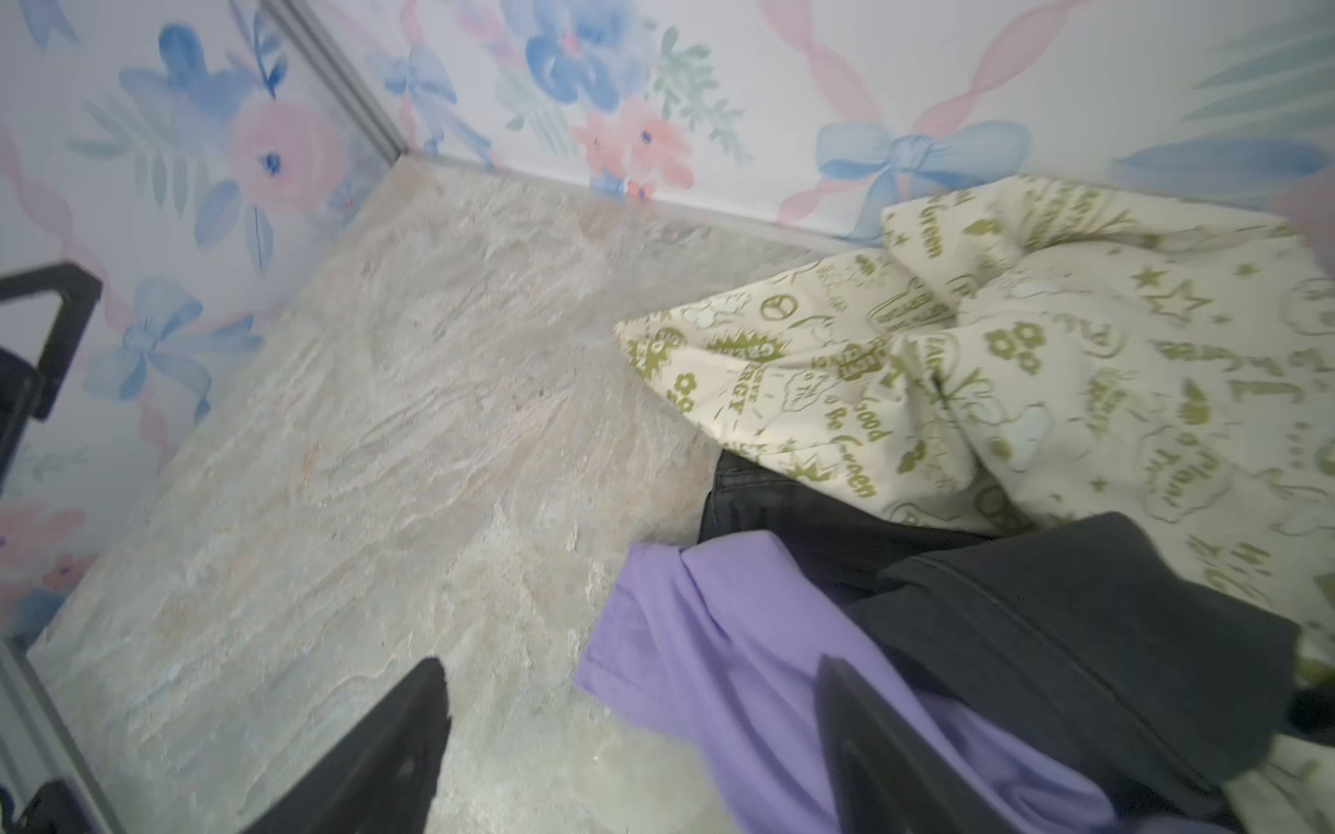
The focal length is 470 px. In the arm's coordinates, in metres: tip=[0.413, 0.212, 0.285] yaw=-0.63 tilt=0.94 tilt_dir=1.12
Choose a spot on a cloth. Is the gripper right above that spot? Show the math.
Cloth: pixel (723, 650)
Where the gripper would land: (709, 669)
Offset right in the image ≈ 0.009 m
Offset up in the image ≈ 0.009 m
Image right, in the arm's axes = (cos(yaw), sin(yaw)) = (cos(-0.63), sin(-0.63)) = (0.808, -0.589)
Image up, in the arm's axes = (-sin(yaw), cos(yaw)) = (0.589, 0.808)
Move = offset right · image right + offset up · image up = 0.009 · (0.808, -0.589) + 0.009 · (0.589, 0.808) = (0.013, 0.002) m
Target = tip + move = (0.413, 0.212) + (0.013, 0.002) = (0.426, 0.214) m
Distance to move = √(0.013² + 0.002²) = 0.013 m
Lined up (within 0.02 m)? 0.013 < 0.02, so yes
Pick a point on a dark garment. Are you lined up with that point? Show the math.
Dark garment: pixel (1046, 635)
Where the gripper would land: (709, 669)
Offset right in the image ≈ 0.139 m
Offset up in the image ≈ 0.011 m
Image right, in the arm's axes = (cos(yaw), sin(yaw)) = (cos(-0.63), sin(-0.63)) = (0.808, -0.589)
Image up, in the arm's axes = (-sin(yaw), cos(yaw)) = (0.589, 0.808)
Move = offset right · image right + offset up · image up = 0.139 · (0.808, -0.589) + 0.011 · (0.589, 0.808) = (0.119, -0.073) m
Target = tip + move = (0.413, 0.212) + (0.119, -0.073) = (0.532, 0.139) m
Distance to move = √(0.119² + (-0.073)²) = 0.140 m
Lined up (within 0.02 m)? 0.140 ≥ 0.02, so no
